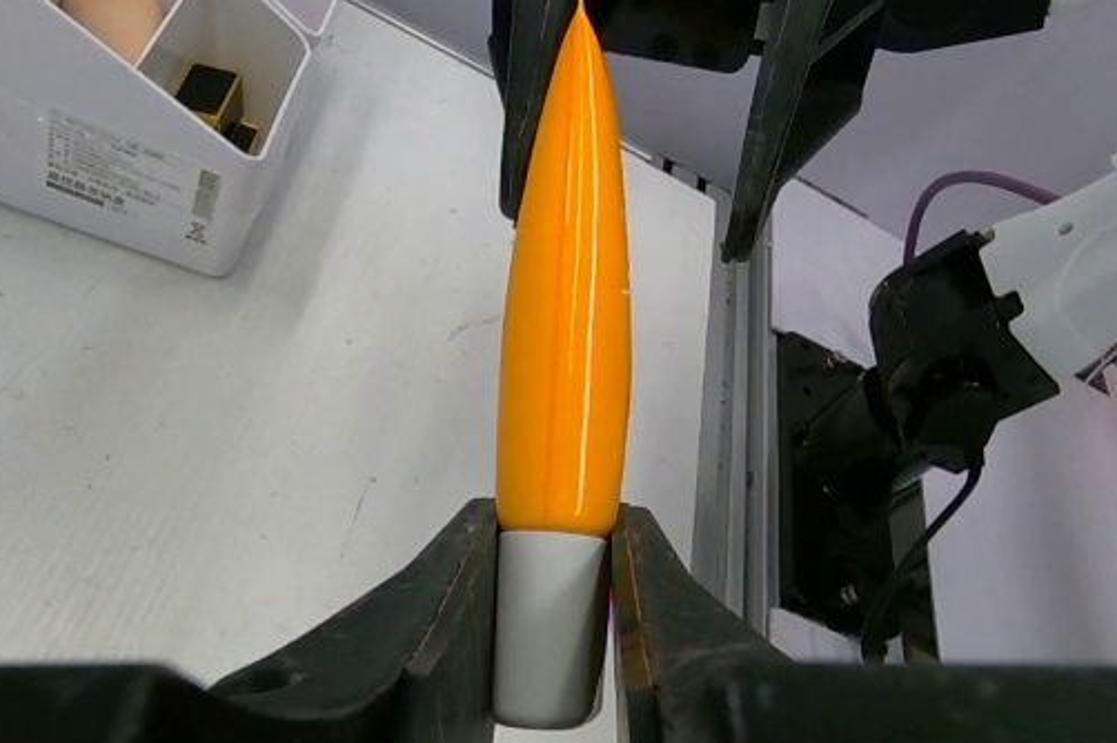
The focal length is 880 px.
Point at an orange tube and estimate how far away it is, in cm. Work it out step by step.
Position in the image: (566, 263)
Endpoints: (501, 350), (630, 355)
Size in pixels = sqrt((630 - 501)^2 + (355 - 350)^2) = 129 px
Real size ≈ 2.0 cm
Depth = focal length * real size / size in pixels = 880 * 2.0 / 129 = 13.6 cm
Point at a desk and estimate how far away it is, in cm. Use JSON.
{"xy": [165, 443], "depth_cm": 33.2}
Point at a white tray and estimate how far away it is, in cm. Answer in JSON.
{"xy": [121, 139], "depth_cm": 32.8}
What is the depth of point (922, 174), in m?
0.679
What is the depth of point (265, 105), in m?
0.403
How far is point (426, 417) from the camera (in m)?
0.398
